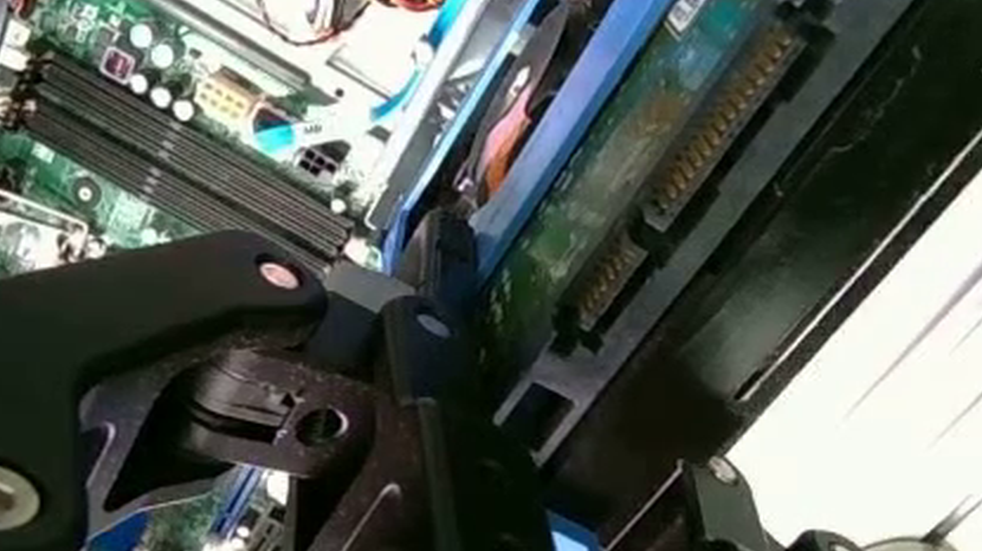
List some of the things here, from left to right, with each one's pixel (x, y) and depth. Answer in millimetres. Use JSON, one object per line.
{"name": "black RAM slot", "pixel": [55, 128], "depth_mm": 353}
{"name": "black RAM slot", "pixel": [256, 188], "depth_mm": 358}

